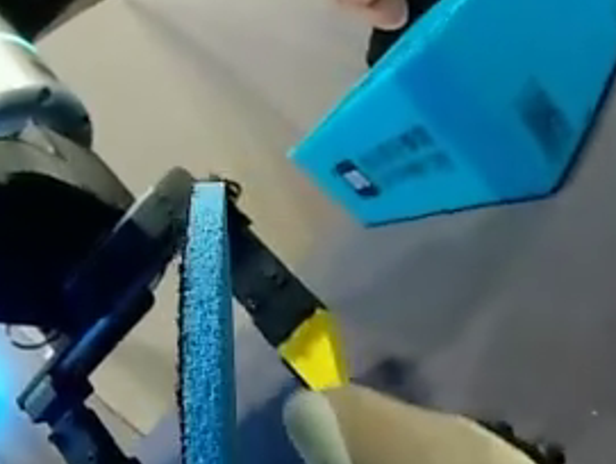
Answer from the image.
is the surface at (328, 144) behind the surface at (37, 73) depth-wise
Answer: yes
Quick check: how far is the surface at (328, 144) from the surface at (37, 73)?
Answer: I'd say 35.8 centimeters.
How far back from the surface at (53, 87) is the surface at (219, 135) along the optical axis?
Answer: By about 151.6 centimeters.
Pick the nearer of the surface at (373, 340) and the surface at (176, 417).
Answer: The surface at (373, 340) is nearer the lens.
The surface at (303, 92) is how far from the camera?
Answer: Close to 186.5 centimeters.
How far is the surface at (373, 340) away from the surface at (53, 87)?
Answer: About 29.9 centimeters.
